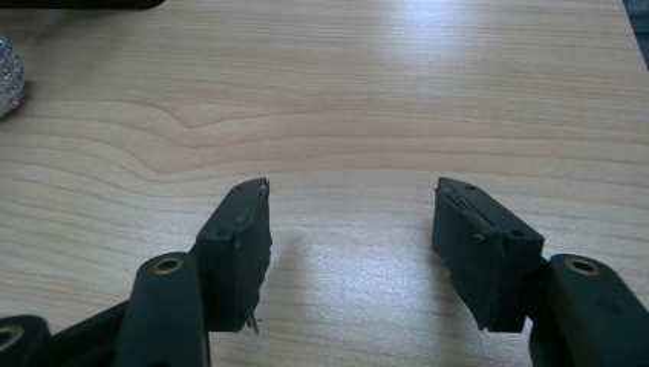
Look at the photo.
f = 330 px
point column 485, row 346 depth (from camera)	99mm
viewer distance to point column 130, row 246	129mm
point column 210, row 103 compared to point column 141, row 324, nearer	point column 141, row 324
distance from point column 485, row 346 to point column 505, row 175	62mm
